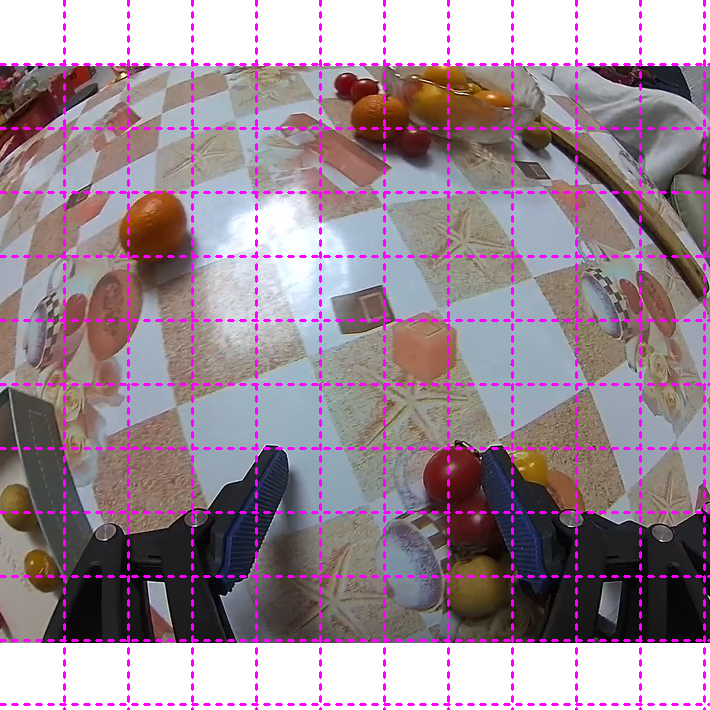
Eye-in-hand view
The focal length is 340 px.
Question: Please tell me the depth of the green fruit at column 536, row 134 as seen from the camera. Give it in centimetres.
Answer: Somewhere near 19.2 cm.

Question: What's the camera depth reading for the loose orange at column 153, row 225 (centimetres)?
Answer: 13.3 cm.

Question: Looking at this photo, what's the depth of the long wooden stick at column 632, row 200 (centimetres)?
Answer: Its depth is about 18.6 cm.

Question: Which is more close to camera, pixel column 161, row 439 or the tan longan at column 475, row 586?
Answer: The tan longan at column 475, row 586 is nearer the lens.

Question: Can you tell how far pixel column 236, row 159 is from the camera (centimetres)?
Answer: Its depth is about 18.2 cm.

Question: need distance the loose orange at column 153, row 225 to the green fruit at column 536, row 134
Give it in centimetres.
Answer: Best guess: 26.7 cm.

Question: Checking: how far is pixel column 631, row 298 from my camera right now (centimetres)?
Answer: 16.6 cm, roughly.

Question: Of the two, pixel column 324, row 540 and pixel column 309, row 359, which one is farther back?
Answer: Pixel column 309, row 359, I'd say.

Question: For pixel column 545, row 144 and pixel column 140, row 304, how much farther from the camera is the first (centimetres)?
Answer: 4.9 cm, approximately.

